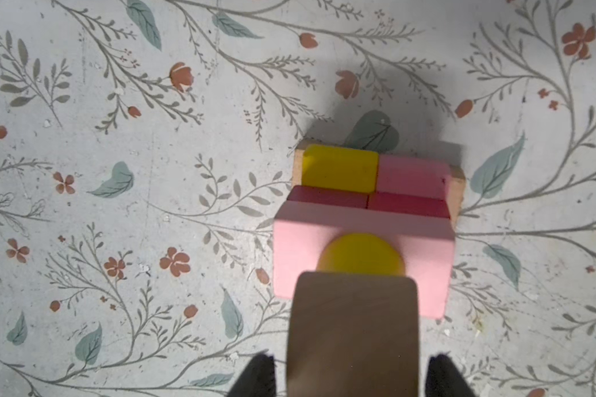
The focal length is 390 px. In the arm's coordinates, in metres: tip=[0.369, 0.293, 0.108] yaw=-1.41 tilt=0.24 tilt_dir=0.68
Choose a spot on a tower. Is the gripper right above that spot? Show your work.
Tower: pixel (375, 201)
Going straight down, the gripper lands at: (347, 375)
Gap right in the picture ≈ 0.003 m
Gap up in the picture ≈ 0.020 m
Picture right, in the arm's axes = (cos(yaw), sin(yaw)) = (cos(-1.41), sin(-1.41)) = (0.160, -0.987)
Picture up, in the arm's axes = (-sin(yaw), cos(yaw)) = (0.987, 0.160)
Move = gap right · picture right + gap up · picture up = 0.003 · (0.160, -0.987) + 0.020 · (0.987, 0.160) = (0.020, 0.000) m
Target = tip + move = (0.369, 0.293) + (0.020, 0.000) = (0.389, 0.293) m
Distance to move = √(0.020² + 0.000²) = 0.02000 m
Lined up (within 0.02 m)? 0.02000 ≥ 0.02, so no
